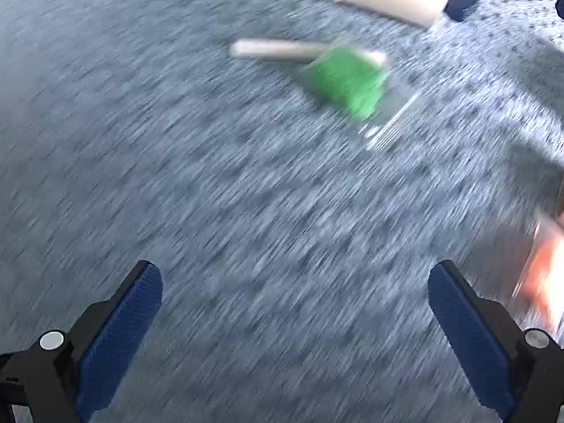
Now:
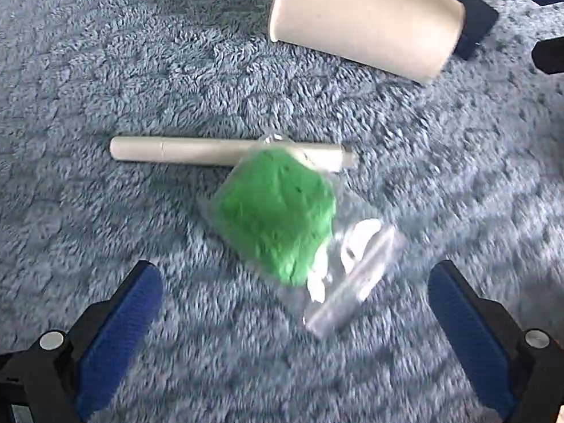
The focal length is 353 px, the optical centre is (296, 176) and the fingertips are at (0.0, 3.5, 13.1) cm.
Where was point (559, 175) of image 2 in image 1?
[529, 90]
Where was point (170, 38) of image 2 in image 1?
out of view
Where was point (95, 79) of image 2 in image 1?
[213, 14]
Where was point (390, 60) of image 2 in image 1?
[410, 12]
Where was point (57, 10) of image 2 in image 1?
out of view
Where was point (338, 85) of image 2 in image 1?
[377, 27]
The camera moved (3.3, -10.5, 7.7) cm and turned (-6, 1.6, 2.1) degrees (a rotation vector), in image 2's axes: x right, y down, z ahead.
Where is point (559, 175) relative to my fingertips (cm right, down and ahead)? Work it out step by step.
Same point in image 1: (529, 90)
Lens distortion: too large to triangulate
Depth ~ 16.7 cm
Right of the camera ~ 15.6 cm
Down from the camera ~ 0.0 cm
Offset = (right, down, depth) - fingertips = (15.6, 0.0, 16.7) - (0.0, 3.5, 13.1) = (15.6, -3.5, 3.6) cm
Is that point where the fingertips would close? no
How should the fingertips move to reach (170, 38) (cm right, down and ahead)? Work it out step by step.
Same point in image 1: out of view, so can't triangulate
Depth ~ 18.7 cm
Right of the camera ~ -7.5 cm
Down from the camera ~ -8.1 cm
Offset = (right, down, depth) - fingertips = (-7.5, -8.1, 18.7) - (0.0, 3.5, 13.1) = (-7.5, -11.6, 5.6) cm
Is that point where the fingertips would close? no
